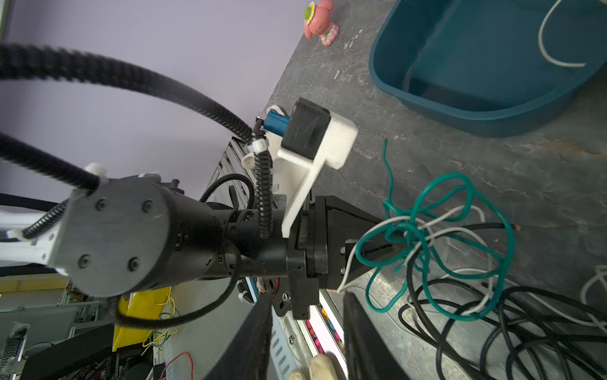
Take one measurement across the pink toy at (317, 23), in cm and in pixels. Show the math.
Real size ≈ 4.8 cm
Edge pixels: (304, 23), (333, 23)
Size in pixels = 333 − 304 = 29 px
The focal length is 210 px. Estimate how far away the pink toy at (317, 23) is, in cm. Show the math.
Depth = focal length × real size / size in pixels = 210 × 4.8 / 29 = 34.8 cm
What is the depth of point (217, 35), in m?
0.430
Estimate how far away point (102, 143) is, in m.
0.432
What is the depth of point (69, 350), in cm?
118.9
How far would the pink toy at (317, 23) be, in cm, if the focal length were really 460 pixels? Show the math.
Depth = focal length × real size / size in pixels = 460 × 4.8 / 29 = 76.1 cm
